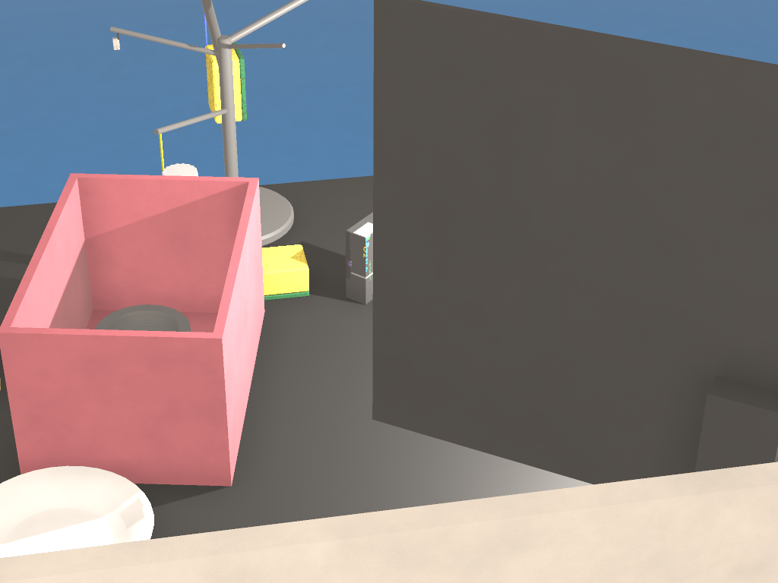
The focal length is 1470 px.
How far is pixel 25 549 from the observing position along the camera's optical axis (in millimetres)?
1310

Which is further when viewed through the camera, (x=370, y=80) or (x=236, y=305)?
(x=370, y=80)

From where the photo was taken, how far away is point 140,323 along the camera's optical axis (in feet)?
5.116

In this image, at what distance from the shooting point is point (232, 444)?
54.87 inches

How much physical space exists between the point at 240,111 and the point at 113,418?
0.621m

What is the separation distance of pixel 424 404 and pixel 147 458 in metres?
0.311

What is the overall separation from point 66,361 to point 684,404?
0.557 meters

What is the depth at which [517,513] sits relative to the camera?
86.4cm

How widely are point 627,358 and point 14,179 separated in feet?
8.869

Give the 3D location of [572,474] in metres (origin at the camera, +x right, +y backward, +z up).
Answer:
(0.147, -1.179, -0.147)

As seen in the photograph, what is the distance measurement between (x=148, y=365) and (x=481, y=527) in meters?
0.537

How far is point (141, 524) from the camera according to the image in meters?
1.319

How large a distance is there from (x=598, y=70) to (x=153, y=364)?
525 millimetres

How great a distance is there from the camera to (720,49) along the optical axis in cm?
425.5

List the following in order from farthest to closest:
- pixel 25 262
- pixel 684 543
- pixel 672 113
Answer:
pixel 25 262 → pixel 672 113 → pixel 684 543

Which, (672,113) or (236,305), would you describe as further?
(236,305)

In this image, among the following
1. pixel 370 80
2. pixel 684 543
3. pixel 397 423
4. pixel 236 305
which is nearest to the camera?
pixel 684 543

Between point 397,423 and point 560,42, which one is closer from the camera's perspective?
point 560,42

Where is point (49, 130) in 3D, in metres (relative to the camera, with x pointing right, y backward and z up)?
(-0.873, -3.780, 0.416)

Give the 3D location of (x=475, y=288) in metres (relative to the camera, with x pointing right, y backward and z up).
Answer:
(0.066, -1.128, 0.003)

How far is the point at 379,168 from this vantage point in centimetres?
111.1

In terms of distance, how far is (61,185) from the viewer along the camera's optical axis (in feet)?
11.585

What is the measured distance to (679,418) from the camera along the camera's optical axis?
43.57 inches
